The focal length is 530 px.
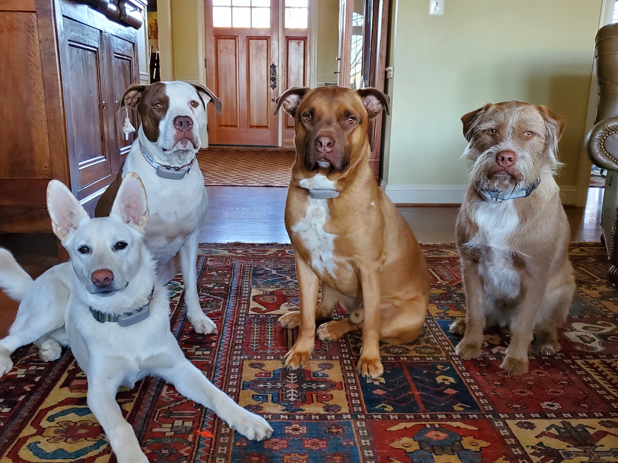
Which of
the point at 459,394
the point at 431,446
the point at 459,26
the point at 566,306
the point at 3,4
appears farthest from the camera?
the point at 459,26

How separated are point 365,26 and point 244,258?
467 cm

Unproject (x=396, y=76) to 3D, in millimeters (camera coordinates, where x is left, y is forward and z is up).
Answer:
(-814, 5037, 1443)

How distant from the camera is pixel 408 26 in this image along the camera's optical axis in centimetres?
495

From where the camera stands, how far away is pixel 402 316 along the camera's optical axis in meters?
2.20

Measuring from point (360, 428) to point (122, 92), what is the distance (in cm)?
328

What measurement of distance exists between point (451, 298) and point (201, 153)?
678cm

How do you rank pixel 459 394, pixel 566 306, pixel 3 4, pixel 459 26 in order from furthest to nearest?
pixel 459 26, pixel 3 4, pixel 566 306, pixel 459 394

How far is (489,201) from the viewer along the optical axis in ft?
6.74

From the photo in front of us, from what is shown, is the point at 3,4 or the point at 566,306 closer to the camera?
the point at 566,306

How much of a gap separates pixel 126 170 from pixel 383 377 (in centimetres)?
144

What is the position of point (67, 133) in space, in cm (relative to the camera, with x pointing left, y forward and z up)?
(135, 299, 55)

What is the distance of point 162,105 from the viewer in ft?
7.90

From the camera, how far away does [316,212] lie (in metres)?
1.97

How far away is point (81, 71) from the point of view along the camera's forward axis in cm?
324

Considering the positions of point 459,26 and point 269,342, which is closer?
point 269,342

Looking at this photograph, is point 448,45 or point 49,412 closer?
point 49,412

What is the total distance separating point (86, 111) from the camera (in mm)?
3311

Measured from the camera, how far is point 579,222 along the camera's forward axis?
14.9 feet

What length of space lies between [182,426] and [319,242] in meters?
0.80

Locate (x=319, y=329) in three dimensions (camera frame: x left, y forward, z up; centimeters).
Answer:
(-4, 230, -42)

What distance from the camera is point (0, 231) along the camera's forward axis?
3052 millimetres

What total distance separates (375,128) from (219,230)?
2.83m
